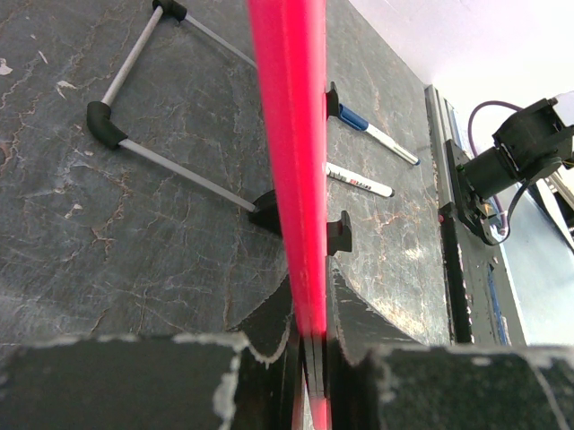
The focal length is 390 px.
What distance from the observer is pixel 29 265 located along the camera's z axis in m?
0.154

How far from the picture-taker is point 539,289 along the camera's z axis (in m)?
0.566

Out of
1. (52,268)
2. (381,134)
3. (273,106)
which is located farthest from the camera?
(381,134)

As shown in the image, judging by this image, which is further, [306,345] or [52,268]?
[52,268]

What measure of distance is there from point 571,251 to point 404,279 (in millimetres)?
854

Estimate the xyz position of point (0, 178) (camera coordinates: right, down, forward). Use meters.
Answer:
(-0.113, -0.014, 0.163)

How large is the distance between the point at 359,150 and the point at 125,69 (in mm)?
235

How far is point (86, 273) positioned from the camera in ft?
0.543

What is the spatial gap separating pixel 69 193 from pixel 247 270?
94 millimetres

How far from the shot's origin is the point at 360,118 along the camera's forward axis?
41.1 centimetres

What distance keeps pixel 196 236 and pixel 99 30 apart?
140 millimetres

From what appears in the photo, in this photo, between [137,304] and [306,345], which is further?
[137,304]

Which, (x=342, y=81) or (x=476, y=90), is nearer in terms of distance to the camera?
(x=342, y=81)

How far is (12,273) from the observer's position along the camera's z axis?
0.150 meters

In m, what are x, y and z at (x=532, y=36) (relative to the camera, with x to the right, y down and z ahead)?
(0.456, -0.333, 0.680)

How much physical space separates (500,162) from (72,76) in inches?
19.64

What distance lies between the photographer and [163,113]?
9.46 inches

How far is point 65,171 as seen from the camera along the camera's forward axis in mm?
182

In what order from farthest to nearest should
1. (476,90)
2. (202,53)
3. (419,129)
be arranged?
(476,90) → (419,129) → (202,53)

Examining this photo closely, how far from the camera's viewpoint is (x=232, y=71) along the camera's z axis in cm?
31.3

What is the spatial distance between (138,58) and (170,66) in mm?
22

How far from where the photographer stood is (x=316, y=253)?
0.068m

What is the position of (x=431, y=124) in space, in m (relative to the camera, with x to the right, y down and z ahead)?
(0.249, -0.157, 0.648)
